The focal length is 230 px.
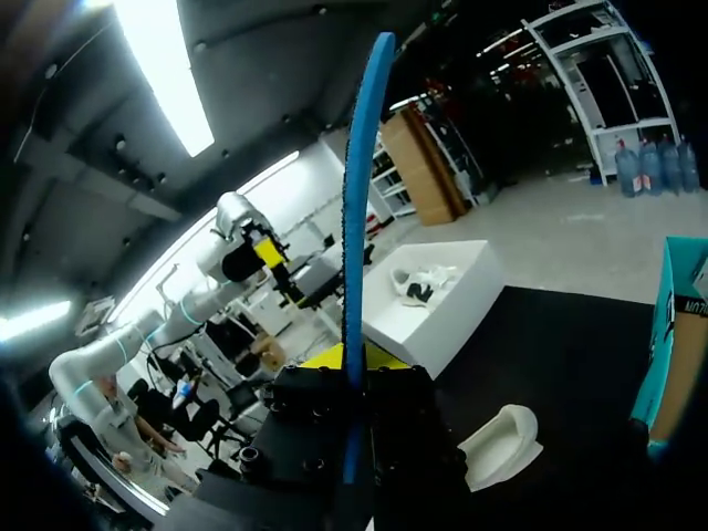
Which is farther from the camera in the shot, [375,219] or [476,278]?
[375,219]

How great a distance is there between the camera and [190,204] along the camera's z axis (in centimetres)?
389.9

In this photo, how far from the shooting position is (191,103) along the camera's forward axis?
1.108 meters

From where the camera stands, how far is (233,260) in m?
0.371

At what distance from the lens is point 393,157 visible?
3.523m

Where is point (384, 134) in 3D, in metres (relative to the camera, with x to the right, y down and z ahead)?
(0.457, -2.033, 3.363)

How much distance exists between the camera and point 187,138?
146.3cm

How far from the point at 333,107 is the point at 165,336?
16.766ft

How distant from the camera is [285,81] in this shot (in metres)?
2.904

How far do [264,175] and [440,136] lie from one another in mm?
3472

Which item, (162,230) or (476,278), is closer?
(476,278)

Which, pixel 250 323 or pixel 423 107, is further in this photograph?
pixel 250 323

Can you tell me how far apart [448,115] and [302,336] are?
376.1 centimetres

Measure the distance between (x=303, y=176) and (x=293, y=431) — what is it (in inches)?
205.91

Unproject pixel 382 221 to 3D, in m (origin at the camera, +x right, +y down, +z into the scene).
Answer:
(0.610, -0.911, 5.381)

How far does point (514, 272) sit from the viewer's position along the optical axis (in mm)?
1547

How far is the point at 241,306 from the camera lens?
4.124m
